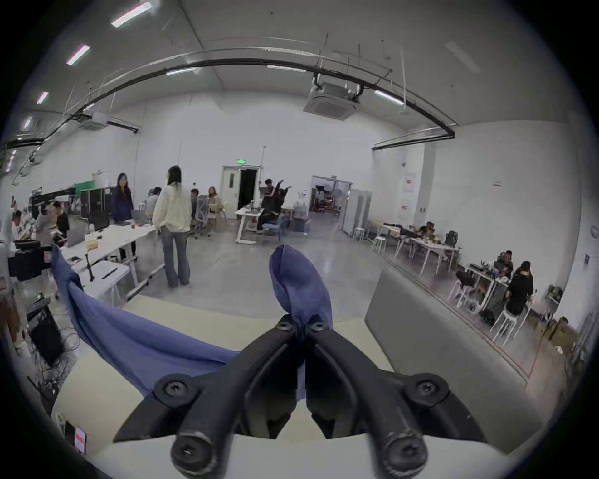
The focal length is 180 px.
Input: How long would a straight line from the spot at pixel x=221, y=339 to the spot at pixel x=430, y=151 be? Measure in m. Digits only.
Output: 8.80
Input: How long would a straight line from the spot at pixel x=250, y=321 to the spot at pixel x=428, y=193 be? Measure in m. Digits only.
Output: 8.03
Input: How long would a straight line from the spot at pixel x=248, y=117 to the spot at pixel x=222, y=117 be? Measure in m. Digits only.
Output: 1.03
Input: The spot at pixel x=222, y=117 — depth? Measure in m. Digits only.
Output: 5.35
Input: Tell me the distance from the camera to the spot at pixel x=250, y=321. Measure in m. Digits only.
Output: 1.17
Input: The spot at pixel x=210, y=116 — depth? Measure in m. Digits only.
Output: 5.24
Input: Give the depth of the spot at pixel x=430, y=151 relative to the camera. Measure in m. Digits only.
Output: 5.56
